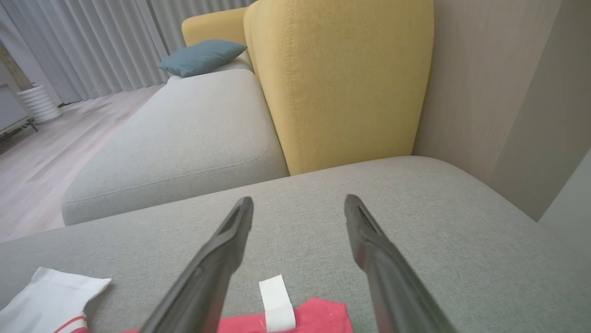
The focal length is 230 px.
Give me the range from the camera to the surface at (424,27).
38.8 centimetres
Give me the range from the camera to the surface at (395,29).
37.7 centimetres
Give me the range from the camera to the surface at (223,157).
54.9 centimetres
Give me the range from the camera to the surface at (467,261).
23.9 centimetres
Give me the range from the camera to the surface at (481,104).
37.5 centimetres
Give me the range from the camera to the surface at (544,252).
23.7 centimetres
